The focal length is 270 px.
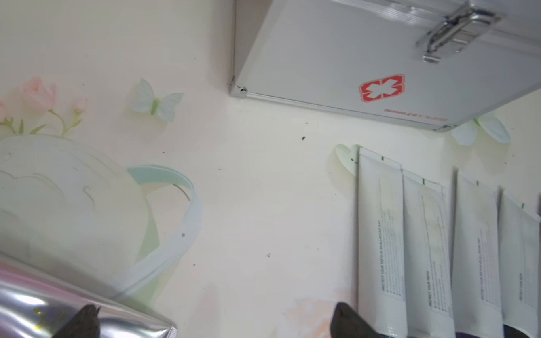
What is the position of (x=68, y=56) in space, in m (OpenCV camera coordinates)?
(-0.178, -0.094, 0.213)

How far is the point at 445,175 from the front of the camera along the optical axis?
0.33m

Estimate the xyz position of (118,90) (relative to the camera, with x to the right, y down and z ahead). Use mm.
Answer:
(-135, -65, 220)

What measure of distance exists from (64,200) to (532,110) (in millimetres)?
540

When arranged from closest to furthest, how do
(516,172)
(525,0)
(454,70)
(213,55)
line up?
(525,0)
(454,70)
(213,55)
(516,172)

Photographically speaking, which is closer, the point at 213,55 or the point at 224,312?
the point at 224,312

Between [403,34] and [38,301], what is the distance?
28.5cm

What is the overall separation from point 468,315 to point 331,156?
162 mm

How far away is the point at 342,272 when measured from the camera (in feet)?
0.81

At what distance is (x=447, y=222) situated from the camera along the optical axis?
0.30 meters

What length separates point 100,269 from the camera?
0.18 metres

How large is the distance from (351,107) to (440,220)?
130 millimetres

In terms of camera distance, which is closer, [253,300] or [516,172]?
[253,300]

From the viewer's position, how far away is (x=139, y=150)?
0.21m

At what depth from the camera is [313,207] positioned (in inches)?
10.00

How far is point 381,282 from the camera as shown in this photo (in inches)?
9.26

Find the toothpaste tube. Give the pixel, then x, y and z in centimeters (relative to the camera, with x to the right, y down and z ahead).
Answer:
(19, 294), at (-14.8, 7.0, 13.7)

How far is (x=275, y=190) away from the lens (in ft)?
0.81
